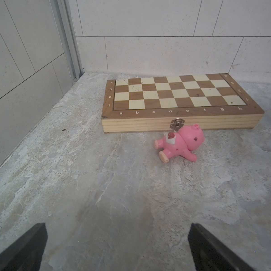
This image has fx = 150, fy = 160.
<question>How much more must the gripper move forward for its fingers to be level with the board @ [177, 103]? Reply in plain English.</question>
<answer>Looks like 18.9 centimetres.</answer>
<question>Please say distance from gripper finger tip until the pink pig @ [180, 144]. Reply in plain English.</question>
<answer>14.7 centimetres in a straight line.</answer>
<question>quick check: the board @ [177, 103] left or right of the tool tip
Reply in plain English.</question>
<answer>Right, that's it.</answer>
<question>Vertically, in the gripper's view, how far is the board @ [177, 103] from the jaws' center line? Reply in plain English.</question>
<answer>Roughly 3.2 centimetres up.</answer>
